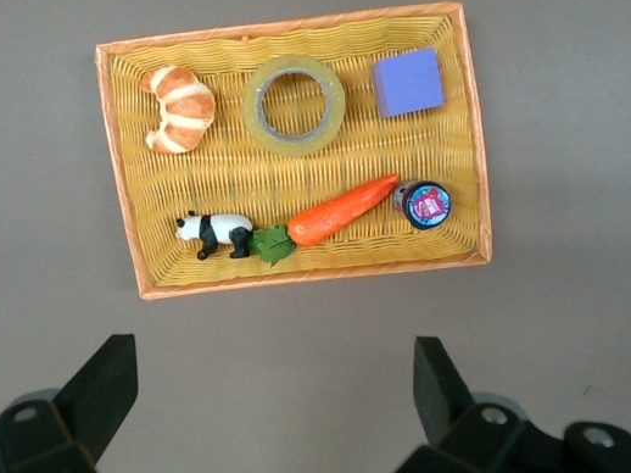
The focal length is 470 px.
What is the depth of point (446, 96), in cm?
53.9
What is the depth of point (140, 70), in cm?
54.9
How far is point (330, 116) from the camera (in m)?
0.522
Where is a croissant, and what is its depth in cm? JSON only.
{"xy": [185, 100], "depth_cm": 52.6}
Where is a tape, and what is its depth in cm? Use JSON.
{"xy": [283, 144], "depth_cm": 53.6}
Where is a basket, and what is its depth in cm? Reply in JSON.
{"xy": [229, 174], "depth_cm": 57.5}
